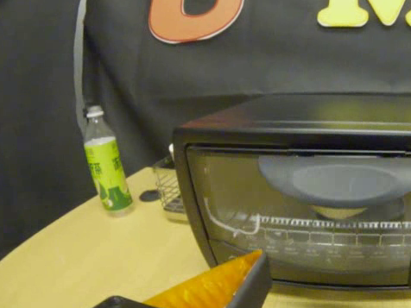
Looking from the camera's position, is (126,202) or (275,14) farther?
(275,14)

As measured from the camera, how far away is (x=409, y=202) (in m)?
0.152

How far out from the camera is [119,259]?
1.199 ft

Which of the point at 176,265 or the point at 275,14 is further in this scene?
the point at 275,14

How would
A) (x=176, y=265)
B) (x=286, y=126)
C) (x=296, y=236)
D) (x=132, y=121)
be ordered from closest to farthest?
(x=286, y=126), (x=296, y=236), (x=176, y=265), (x=132, y=121)

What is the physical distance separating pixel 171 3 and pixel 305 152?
26.83 inches

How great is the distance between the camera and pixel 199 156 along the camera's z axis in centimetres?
22.3

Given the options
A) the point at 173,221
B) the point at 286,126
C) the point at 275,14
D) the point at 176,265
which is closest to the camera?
the point at 286,126

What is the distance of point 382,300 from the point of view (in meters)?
0.199

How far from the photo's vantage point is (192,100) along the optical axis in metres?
0.661

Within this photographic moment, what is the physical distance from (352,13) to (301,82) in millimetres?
215

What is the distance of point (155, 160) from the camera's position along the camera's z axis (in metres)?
0.769

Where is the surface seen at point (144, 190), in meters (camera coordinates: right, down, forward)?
(-0.136, 0.083, 0.595)

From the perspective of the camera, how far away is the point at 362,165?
144 millimetres

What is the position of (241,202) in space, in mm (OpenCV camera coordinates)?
(27, 44, 220)

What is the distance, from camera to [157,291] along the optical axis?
0.961ft

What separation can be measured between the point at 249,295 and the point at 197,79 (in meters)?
0.598

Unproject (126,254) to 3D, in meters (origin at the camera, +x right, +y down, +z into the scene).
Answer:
(-0.130, 0.156, 0.377)

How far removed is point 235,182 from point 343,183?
0.289ft

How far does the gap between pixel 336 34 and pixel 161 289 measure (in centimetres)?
60.4

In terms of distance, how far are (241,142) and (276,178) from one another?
42 millimetres

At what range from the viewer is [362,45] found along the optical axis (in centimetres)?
48.1

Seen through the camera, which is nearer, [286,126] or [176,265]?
[286,126]
